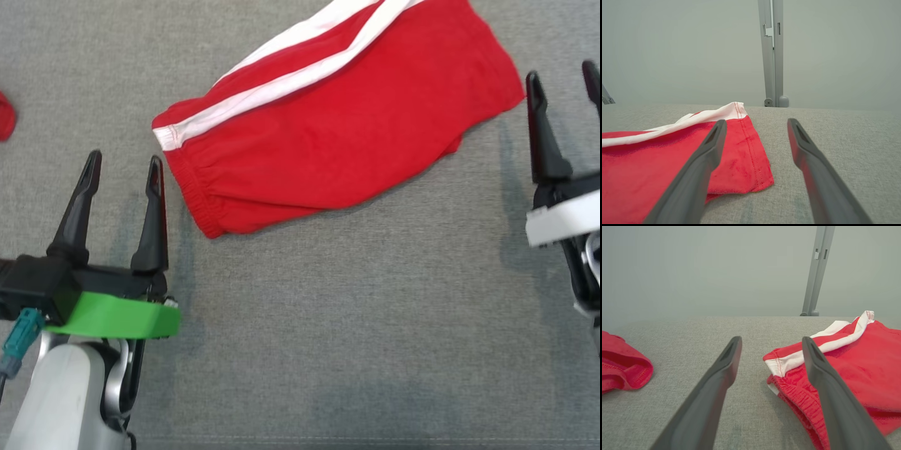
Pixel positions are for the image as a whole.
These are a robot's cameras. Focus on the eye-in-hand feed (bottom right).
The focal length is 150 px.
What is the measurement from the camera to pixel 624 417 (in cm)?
17.3

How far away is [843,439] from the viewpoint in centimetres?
5.1

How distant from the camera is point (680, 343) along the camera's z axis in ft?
0.913

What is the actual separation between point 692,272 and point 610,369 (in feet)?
1.615

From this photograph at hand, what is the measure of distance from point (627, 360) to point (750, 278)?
495 millimetres

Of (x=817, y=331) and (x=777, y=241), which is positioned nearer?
(x=817, y=331)

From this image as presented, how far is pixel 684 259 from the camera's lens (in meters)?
0.561

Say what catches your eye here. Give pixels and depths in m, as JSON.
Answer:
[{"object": "garment", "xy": [879, 372], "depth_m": 0.176}]

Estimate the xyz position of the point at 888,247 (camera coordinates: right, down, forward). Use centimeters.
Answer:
(54.6, -36.0, 52.3)

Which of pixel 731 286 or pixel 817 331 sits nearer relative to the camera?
pixel 817 331

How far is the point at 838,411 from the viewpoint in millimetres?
58

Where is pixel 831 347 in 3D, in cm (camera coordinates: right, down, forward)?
(11.0, 1.3, 19.8)

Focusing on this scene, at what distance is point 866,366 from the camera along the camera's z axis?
0.188 m

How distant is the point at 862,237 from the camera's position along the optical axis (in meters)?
0.511

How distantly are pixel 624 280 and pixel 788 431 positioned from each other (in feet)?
2.479

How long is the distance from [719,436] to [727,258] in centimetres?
56.4

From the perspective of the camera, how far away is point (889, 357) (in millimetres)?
197

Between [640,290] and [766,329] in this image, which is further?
[640,290]
